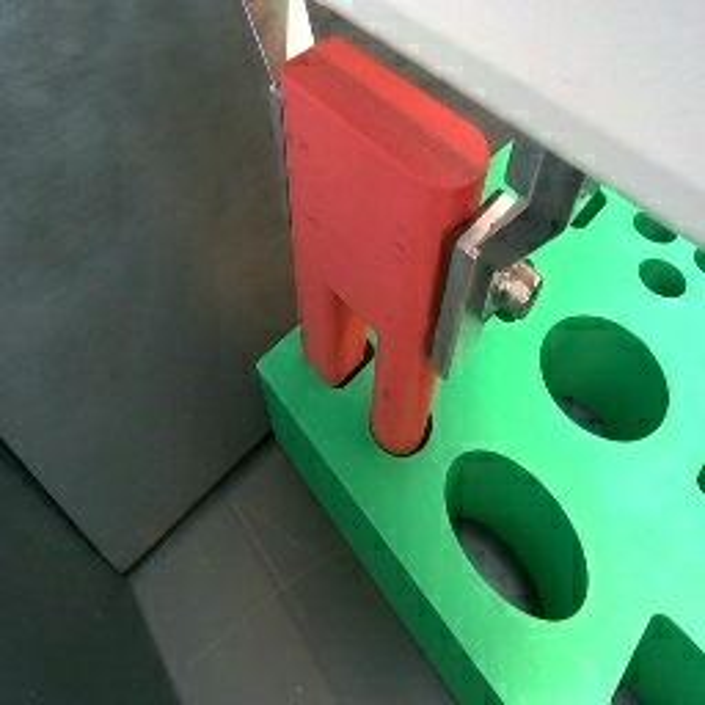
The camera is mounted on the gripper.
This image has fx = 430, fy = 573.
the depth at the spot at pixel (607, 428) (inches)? Roughly 9.0in.
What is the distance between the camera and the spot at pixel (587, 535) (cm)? Roughly 15.4cm.
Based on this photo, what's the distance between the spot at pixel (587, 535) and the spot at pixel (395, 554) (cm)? Roughly 7.0cm.
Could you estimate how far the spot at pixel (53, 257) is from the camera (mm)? Roughly 188mm.
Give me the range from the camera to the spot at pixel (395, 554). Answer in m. Roughly 0.156m.
